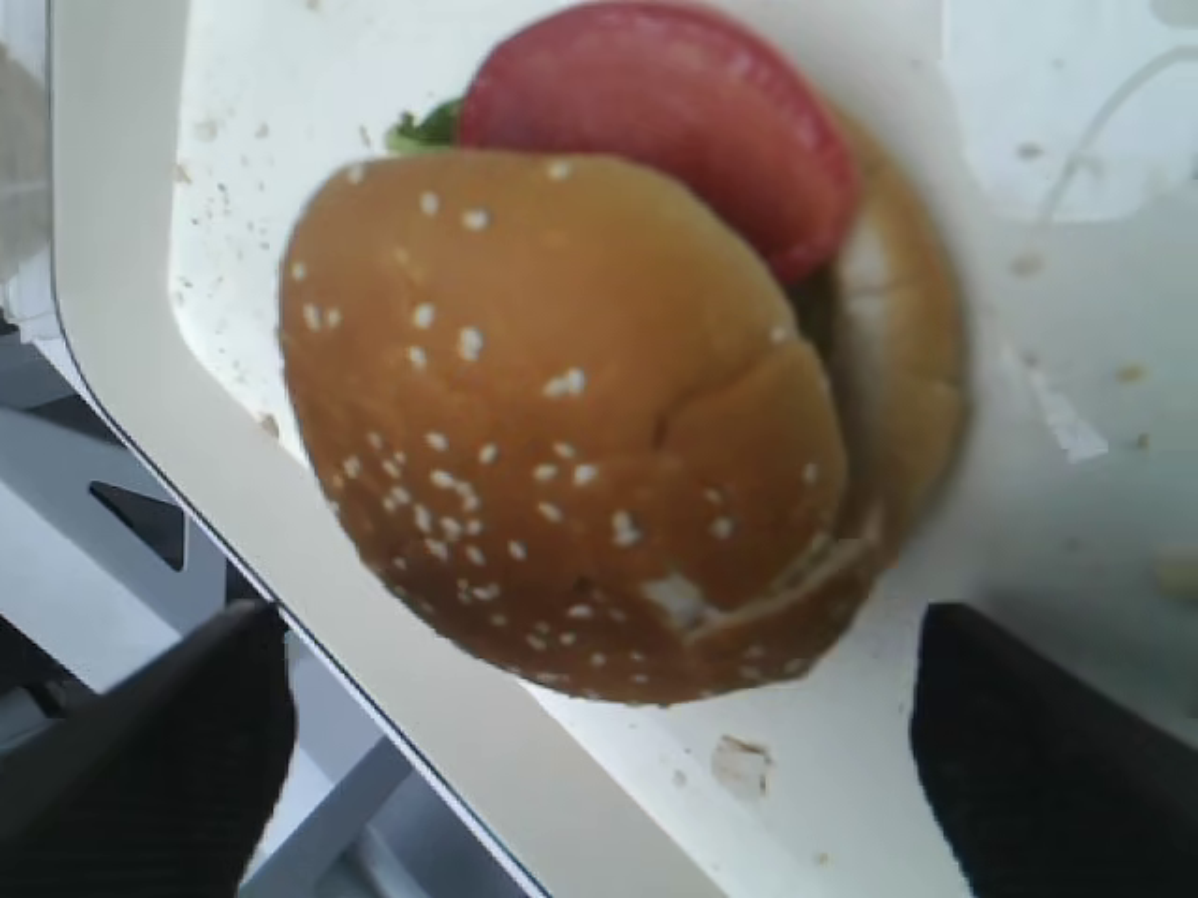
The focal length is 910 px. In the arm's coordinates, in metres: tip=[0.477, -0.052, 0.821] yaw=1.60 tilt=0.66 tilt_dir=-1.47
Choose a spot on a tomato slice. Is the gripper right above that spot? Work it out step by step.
Tomato slice: pixel (672, 111)
Where the gripper would land: (609, 668)
Gap right in the image ≈ -0.004 m
Gap up in the image ≈ 0.068 m
Image right, in the arm's axes = (cos(yaw), sin(yaw)) = (cos(1.60), sin(1.60)) = (-0.029, 1.000)
Image up, in the arm's axes = (-sin(yaw), cos(yaw)) = (-1.000, -0.029)
Move = gap right × image right + gap up × image up = -0.004 × (-0.029, 1.000) + 0.068 × (-1.000, -0.029) = (-0.068, -0.006) m
New position = tip + move = (0.477, -0.052) + (-0.068, -0.006) = (0.409, -0.058) m
Length of the move = √((-0.068)² + (-0.006)²) = 0.068 m
Lined up (within 0.02 m)? 0.068 ≥ 0.02, so no
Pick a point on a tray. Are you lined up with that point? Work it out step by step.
Tray: pixel (111, 320)
Where the gripper would land: (609, 668)
Gap right in the image ≈ -0.174 m
Gap up in the image ≈ 0.006 m
Image right, in the arm's axes = (cos(yaw), sin(yaw)) = (cos(1.60), sin(1.60)) = (-0.029, 1.000)
Image up, in the arm's axes = (-sin(yaw), cos(yaw)) = (-1.000, -0.029)
Move = gap right × image right + gap up × image up = -0.174 × (-0.029, 1.000) + 0.006 × (-1.000, -0.029) = (-0.001, -0.174) m
New position = tip + move = (0.477, -0.052) + (-0.001, -0.174) = (0.476, -0.226) m
Length of the move = √((-0.001)² + (-0.174)²) = 0.174 m
Lined up (within 0.02 m)? 0.174 ≥ 0.02, so no
